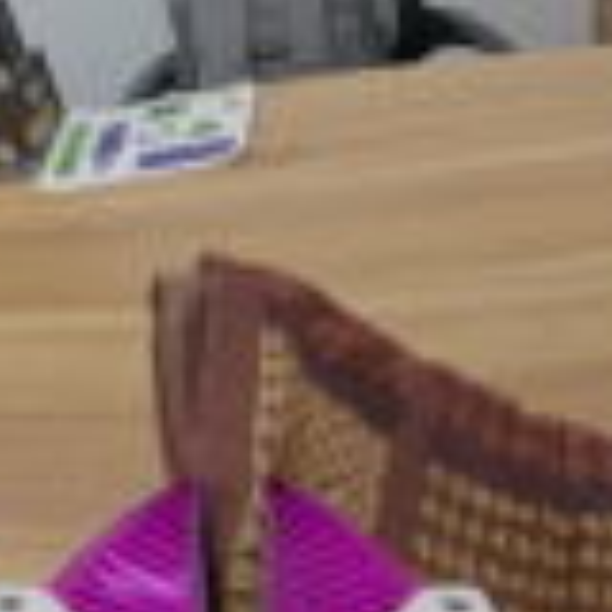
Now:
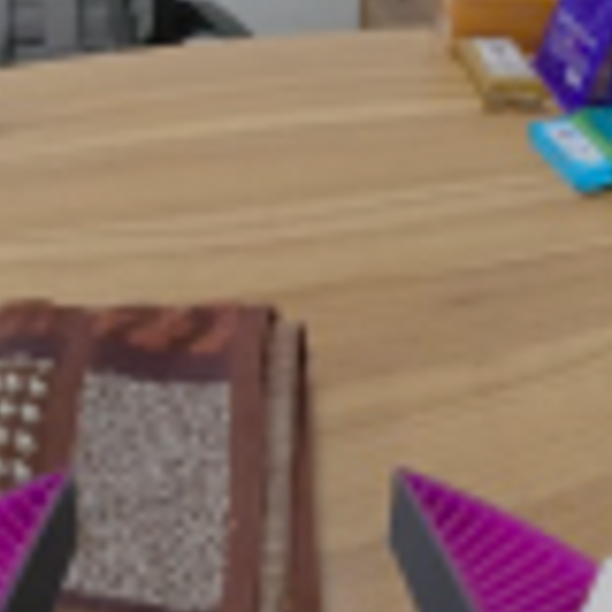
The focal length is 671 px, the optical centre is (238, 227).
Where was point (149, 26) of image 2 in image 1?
[394, 37]
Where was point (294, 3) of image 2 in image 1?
[520, 11]
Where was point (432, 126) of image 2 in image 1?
out of view
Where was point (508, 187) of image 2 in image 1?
out of view
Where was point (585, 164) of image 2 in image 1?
out of view
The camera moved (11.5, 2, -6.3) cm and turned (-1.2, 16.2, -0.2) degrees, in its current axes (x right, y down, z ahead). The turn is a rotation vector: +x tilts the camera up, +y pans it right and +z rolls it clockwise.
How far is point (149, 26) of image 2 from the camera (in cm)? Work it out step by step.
Match in image 1: (394, 37)
Lens distortion: too large to triangulate
Depth ≈ 117.1 cm
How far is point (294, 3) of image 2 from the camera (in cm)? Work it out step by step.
Match in image 1: (520, 11)
Lens distortion: too large to triangulate
Depth ≈ 177.4 cm
